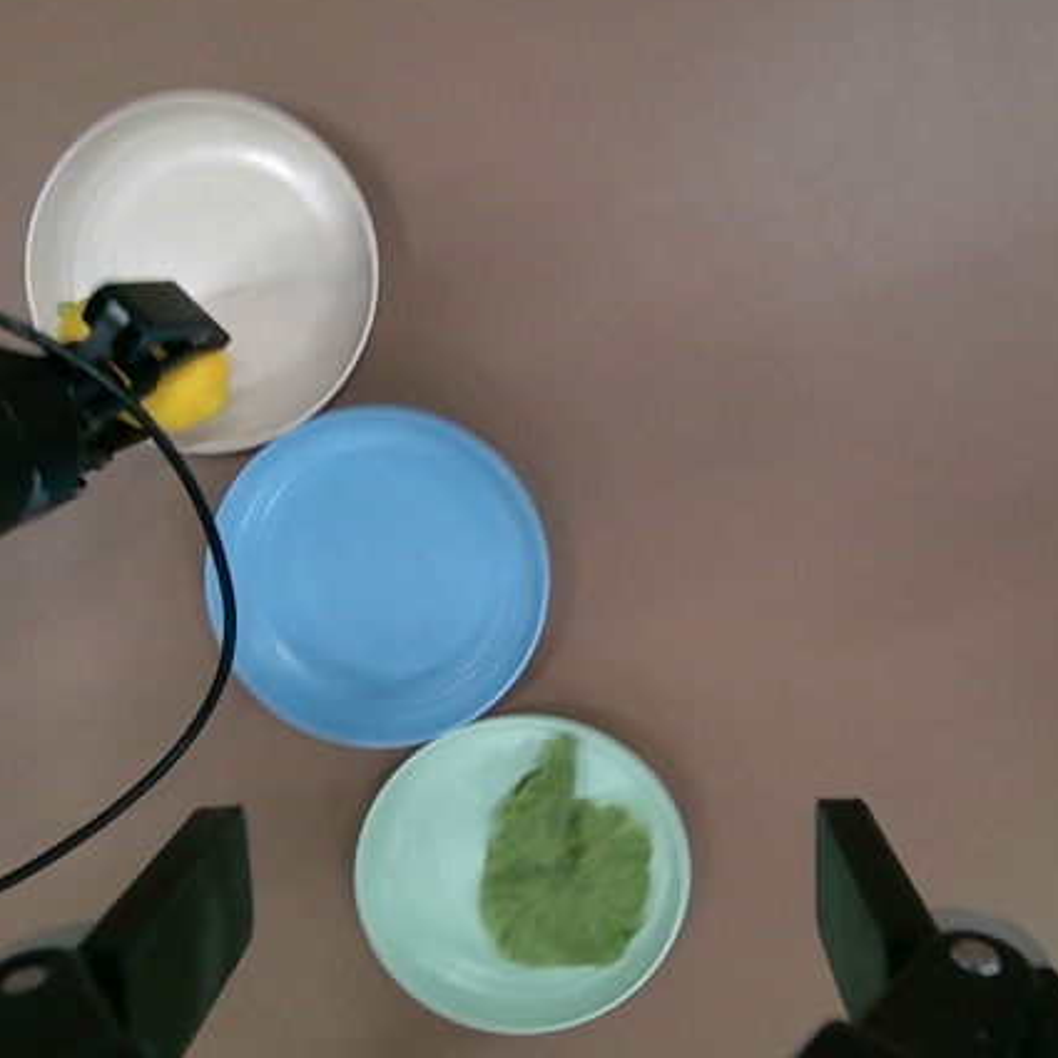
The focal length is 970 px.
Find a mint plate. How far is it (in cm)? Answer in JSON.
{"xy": [409, 919], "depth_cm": 57.1}
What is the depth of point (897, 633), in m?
0.586
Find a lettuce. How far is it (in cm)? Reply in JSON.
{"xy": [563, 875], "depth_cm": 56.7}
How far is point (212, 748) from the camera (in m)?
0.587
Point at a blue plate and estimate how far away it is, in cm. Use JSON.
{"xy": [379, 578], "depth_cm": 57.1}
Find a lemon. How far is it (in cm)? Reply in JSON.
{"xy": [187, 387], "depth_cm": 47.0}
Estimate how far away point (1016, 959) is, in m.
0.104
